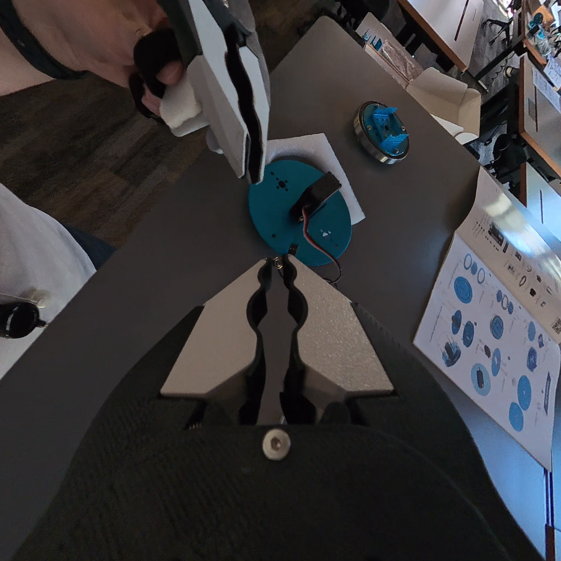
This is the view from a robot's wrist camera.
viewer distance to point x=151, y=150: 140.7 cm
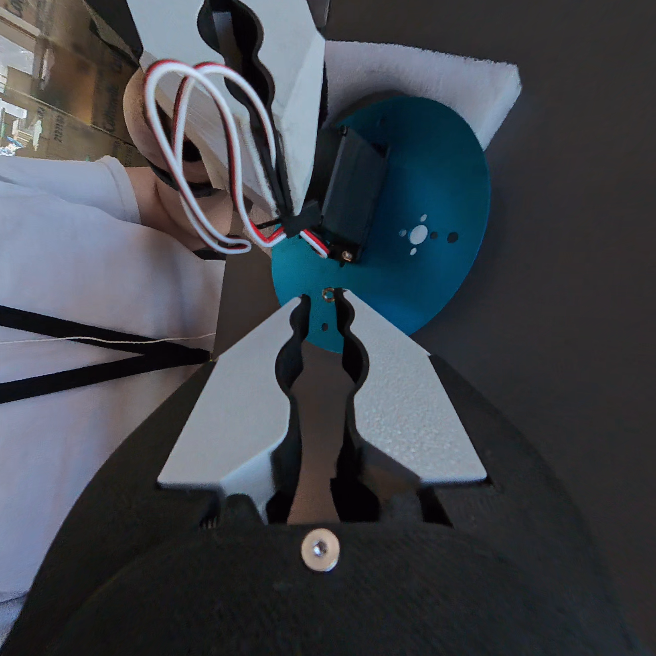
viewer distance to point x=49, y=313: 26.2 cm
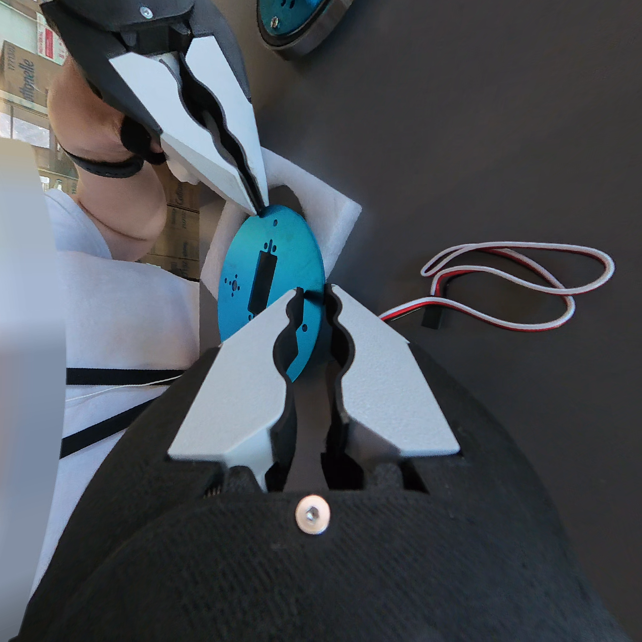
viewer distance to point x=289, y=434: 7.8 cm
